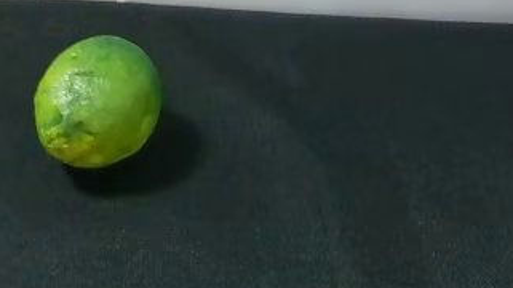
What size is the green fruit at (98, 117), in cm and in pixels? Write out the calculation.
Real size ≈ 7.4 cm
Endpoints: (98, 36), (98, 168)
Size in pixels = 168 − 36 = 132 px
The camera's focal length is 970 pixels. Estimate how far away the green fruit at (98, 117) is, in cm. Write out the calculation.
Distance from the camera = focal length × real size / size in pixels = 970 × 7.4 / 132 = 54.4 cm
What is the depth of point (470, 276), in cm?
53.2
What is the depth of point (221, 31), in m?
0.659
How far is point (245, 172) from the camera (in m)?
0.566
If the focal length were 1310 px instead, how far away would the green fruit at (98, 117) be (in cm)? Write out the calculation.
Distance from the camera = focal length × real size / size in pixels = 1310 × 7.4 / 132 = 73.4 cm
